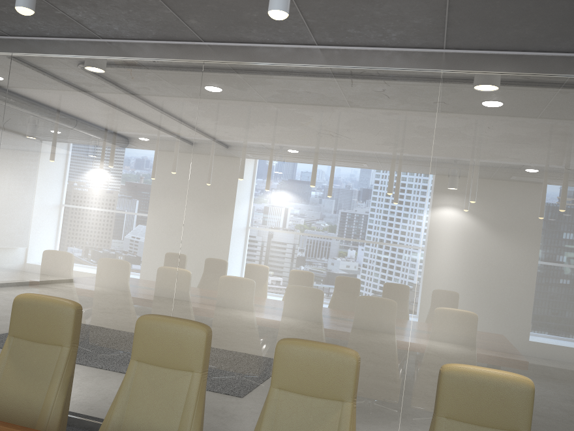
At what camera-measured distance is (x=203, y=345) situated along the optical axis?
301 centimetres

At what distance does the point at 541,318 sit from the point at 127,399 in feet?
9.79

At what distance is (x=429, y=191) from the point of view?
178 inches

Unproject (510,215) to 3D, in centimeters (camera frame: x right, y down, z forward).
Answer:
(167, 0, 437)

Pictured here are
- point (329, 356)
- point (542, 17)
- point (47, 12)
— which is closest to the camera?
point (329, 356)

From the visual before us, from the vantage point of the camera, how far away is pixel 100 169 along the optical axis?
17.1ft

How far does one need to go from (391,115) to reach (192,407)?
9.12ft

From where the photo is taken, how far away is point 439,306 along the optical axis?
14.6 ft

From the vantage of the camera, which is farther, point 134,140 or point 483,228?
point 134,140

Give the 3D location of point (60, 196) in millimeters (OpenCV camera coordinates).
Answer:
(-2091, -172, 5299)

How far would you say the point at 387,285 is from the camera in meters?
4.55

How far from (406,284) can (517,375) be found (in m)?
1.80

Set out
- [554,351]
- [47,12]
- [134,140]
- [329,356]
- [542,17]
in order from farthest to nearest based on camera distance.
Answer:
[134,140], [47,12], [554,351], [542,17], [329,356]

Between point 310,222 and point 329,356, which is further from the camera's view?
point 310,222

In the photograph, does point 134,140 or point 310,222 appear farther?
point 134,140

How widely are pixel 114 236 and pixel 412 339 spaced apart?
2713mm

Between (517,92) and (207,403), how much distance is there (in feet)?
11.5

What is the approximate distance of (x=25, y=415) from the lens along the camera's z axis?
3098 mm

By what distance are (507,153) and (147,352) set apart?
3.00 metres

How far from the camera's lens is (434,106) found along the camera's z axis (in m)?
4.56

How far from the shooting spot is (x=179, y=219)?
5.00 m

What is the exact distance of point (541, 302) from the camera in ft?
14.0

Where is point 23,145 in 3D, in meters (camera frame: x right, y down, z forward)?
(-2.50, -0.67, 5.44)
